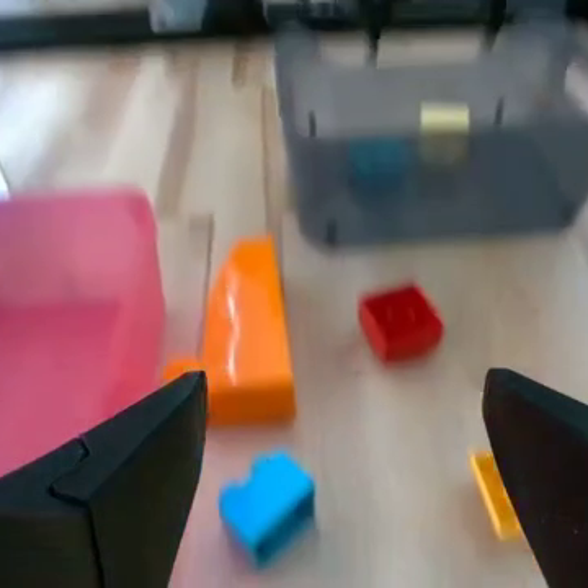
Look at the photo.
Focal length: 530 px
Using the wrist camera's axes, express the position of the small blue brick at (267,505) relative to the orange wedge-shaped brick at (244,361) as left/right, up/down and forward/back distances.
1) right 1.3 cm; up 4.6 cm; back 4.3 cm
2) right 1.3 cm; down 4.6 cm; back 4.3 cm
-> 2
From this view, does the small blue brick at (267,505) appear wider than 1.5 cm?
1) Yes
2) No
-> 1
